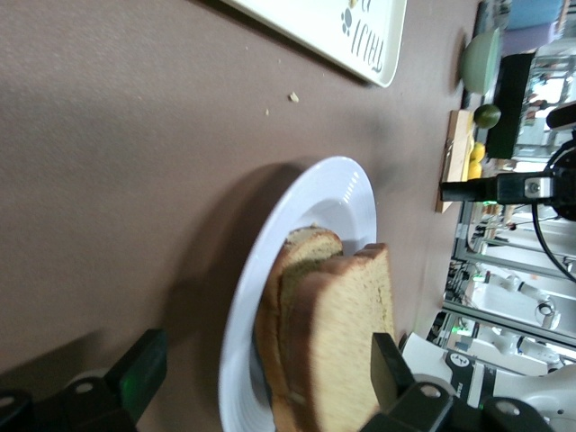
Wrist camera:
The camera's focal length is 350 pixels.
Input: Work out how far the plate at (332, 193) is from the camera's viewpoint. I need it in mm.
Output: 248 mm
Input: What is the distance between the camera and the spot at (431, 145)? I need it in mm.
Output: 659 mm
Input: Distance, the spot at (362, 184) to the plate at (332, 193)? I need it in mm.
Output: 45 mm
